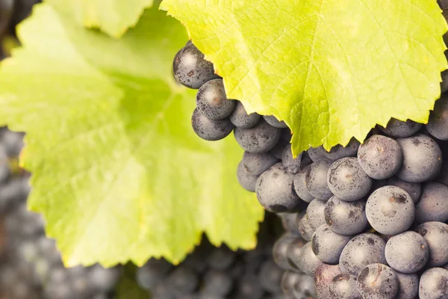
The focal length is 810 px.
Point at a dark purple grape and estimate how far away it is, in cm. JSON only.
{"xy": [346, 216], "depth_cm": 24.6}
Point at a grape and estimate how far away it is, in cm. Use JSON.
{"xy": [390, 210], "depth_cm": 23.7}
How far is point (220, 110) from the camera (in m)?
0.246
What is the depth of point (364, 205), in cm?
24.9
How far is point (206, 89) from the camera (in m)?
0.247
